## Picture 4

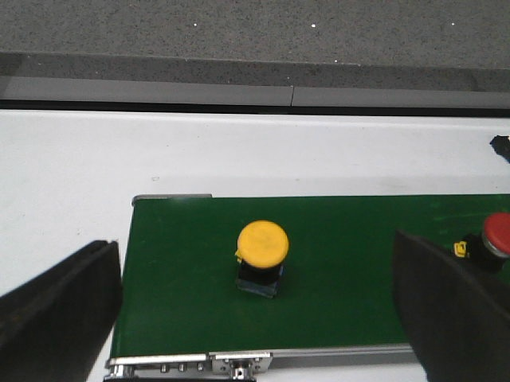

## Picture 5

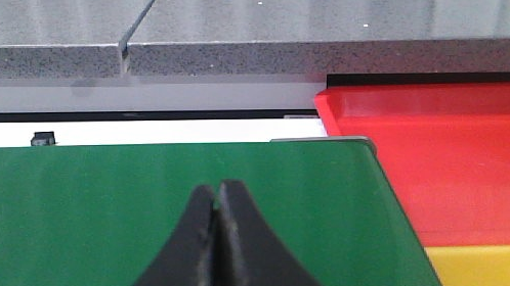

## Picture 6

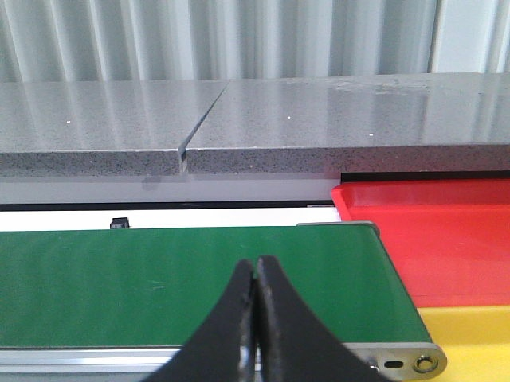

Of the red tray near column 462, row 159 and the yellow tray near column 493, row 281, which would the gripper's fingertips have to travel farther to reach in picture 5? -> The red tray
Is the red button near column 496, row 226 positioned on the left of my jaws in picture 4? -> No
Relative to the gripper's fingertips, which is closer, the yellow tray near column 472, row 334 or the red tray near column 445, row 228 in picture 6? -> The yellow tray
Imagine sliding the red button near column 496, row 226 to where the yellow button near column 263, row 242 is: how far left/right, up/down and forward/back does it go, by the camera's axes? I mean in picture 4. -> Left 19.1 centimeters; down 1.1 centimeters; back 1.7 centimeters
